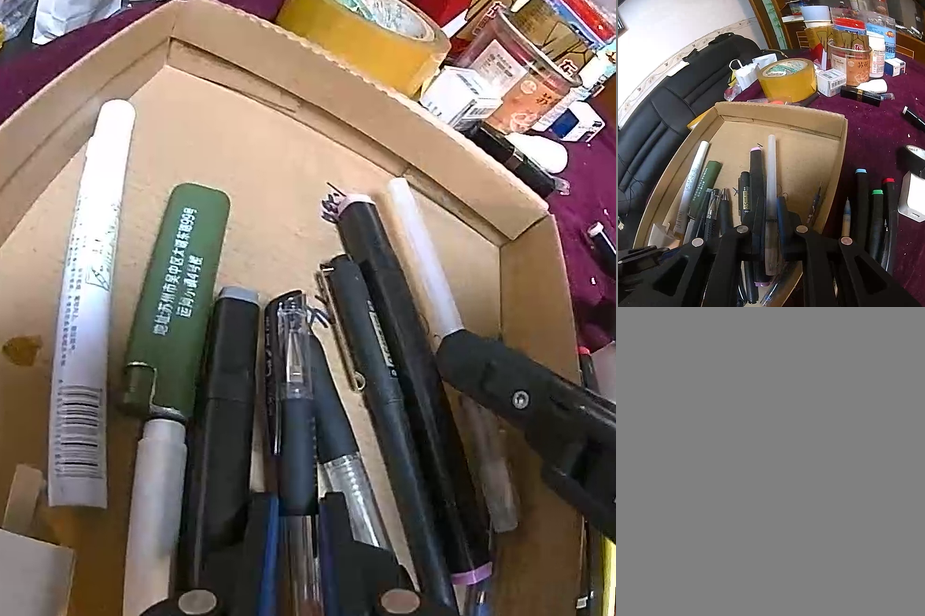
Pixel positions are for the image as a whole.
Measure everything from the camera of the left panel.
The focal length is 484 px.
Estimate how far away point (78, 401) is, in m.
0.11
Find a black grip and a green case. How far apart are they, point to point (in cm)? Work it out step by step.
Black grip: pixel (299, 460), depth ≈ 12.8 cm
Green case: pixel (179, 290), depth ≈ 13.2 cm
Difference in the image plane ≈ 5.7 cm
Depth difference = 13.2 − 12.8 = 0.4 cm
Straight-line distance = √(difference in the image plane² + depth difference²) = √(5.7² + 0.4²) = 5.7 cm
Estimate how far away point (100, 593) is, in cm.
10.6
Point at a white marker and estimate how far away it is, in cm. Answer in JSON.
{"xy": [88, 299], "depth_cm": 12.0}
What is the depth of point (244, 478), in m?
0.12
